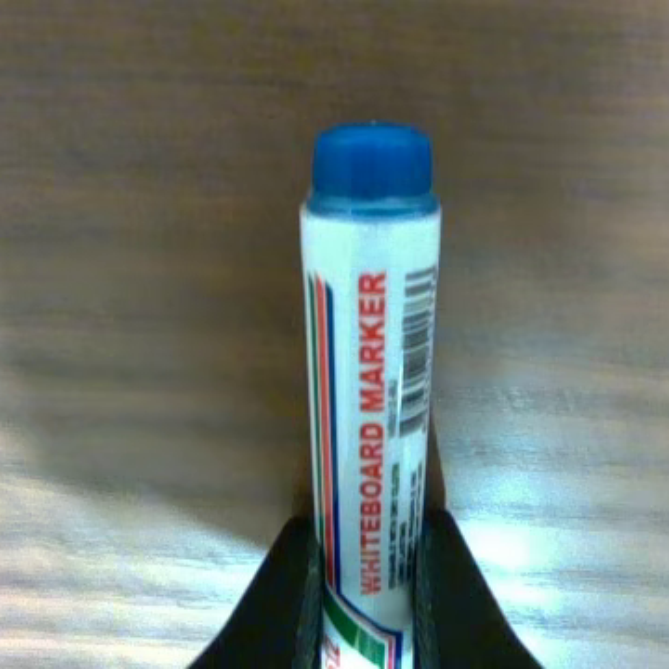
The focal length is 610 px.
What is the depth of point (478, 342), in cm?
8.5
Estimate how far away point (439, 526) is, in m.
0.087
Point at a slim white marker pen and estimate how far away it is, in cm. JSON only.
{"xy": [370, 210], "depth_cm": 6.1}
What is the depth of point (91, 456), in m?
0.090
